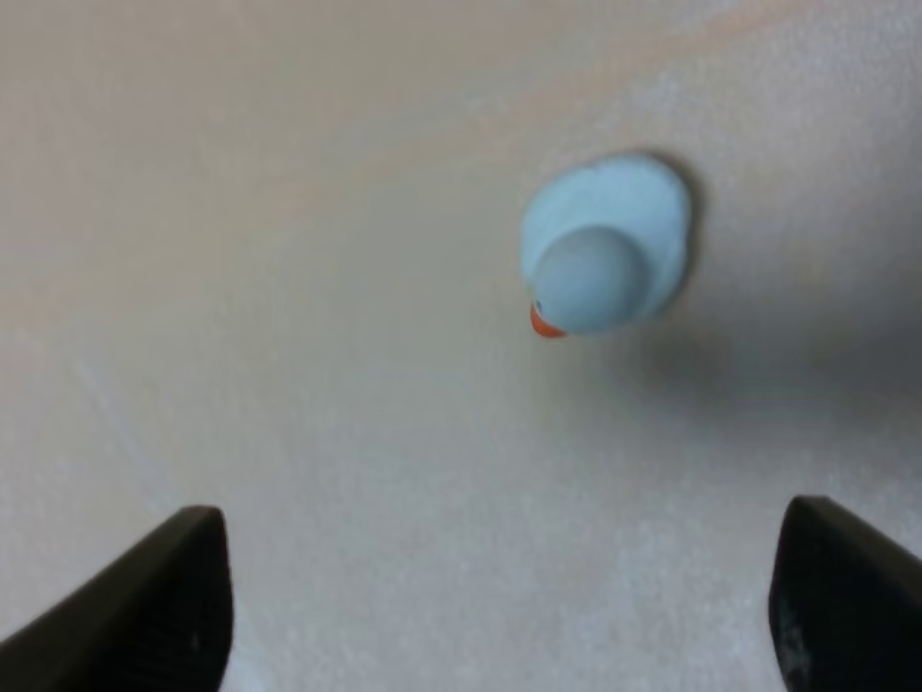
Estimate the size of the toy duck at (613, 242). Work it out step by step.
Physical span ≈ 4.6 cm
Opposite edges: (521, 253), (686, 235)
Apparent span = √((686 - 521)² + (253 - 235)²) = 166 px
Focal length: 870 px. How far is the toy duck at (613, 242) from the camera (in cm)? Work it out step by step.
Distance from the camera = focal length × physical span / apparent span = 870 × 4.6 / 166 = 24.1 cm
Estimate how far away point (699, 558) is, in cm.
28.9
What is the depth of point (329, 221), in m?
0.27
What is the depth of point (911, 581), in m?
0.09
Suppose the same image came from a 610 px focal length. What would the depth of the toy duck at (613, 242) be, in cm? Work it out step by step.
Distance from the camera = focal length × physical span / apparent span = 610 × 4.6 / 166 = 16.9 cm
